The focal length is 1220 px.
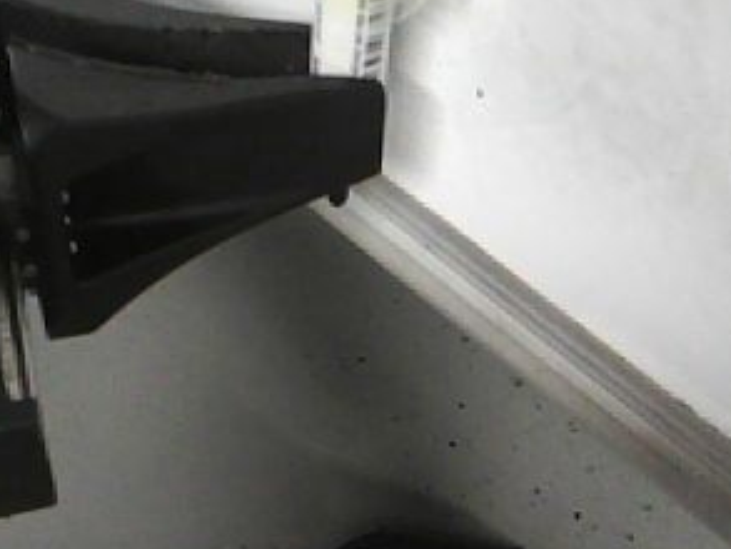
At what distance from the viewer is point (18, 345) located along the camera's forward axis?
204 mm

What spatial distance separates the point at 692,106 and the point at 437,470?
765 mm

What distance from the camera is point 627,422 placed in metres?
0.257

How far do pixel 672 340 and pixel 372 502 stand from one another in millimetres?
750

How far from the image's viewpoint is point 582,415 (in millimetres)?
263

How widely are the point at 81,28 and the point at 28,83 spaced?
2.0cm

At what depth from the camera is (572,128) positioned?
236 millimetres

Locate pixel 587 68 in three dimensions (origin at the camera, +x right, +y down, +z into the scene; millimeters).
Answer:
(41, -38, 228)

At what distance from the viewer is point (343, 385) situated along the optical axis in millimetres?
972

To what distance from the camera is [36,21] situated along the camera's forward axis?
0.221 m

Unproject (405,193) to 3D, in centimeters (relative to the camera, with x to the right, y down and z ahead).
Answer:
(0.9, -1.8, 27.8)

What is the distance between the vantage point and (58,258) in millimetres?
218

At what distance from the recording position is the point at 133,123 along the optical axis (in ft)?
0.699

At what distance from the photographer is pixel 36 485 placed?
0.183 m

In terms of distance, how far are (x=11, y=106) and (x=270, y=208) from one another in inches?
2.14

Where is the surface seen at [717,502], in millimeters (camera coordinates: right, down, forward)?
(71, 46, 247)
